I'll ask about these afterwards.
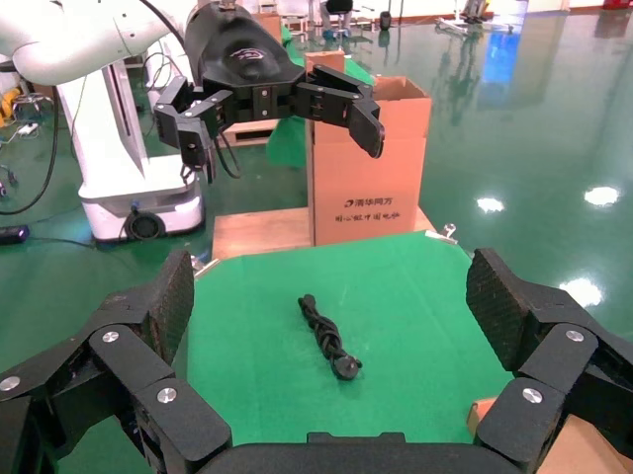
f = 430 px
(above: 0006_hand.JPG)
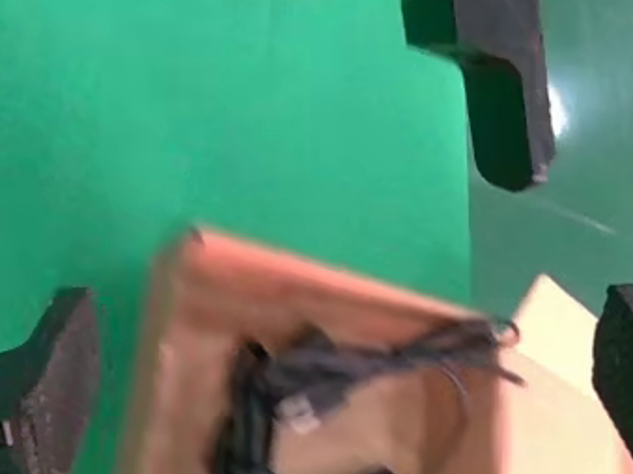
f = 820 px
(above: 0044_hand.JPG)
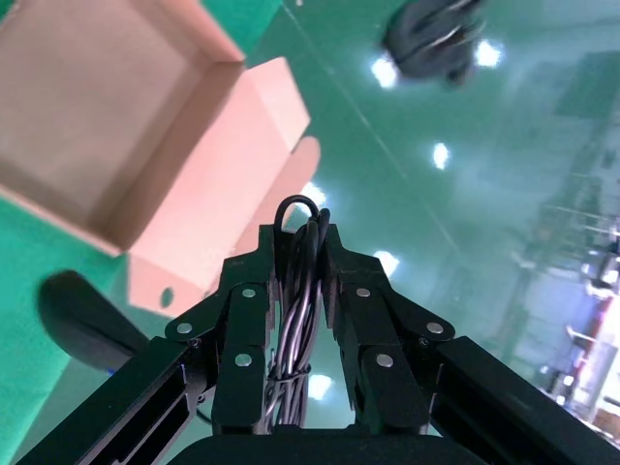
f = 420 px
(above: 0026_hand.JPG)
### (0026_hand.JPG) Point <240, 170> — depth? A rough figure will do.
51 centimetres

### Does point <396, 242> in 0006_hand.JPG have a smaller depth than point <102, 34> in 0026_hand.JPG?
No

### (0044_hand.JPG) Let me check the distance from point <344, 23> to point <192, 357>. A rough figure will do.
22 centimetres

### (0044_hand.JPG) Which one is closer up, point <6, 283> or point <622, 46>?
Point <6, 283>

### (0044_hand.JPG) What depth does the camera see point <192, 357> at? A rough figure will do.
39 centimetres

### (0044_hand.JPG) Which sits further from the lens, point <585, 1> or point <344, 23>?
Point <585, 1>

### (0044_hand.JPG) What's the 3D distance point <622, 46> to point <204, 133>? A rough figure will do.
191 centimetres

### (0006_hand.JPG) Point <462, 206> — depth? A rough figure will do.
248 centimetres

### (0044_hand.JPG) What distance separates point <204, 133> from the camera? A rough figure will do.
41 centimetres

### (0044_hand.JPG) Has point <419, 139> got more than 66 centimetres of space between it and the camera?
No

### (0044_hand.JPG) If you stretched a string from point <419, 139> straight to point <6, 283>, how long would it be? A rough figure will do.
26 centimetres

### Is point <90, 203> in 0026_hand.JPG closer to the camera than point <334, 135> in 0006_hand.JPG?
Yes

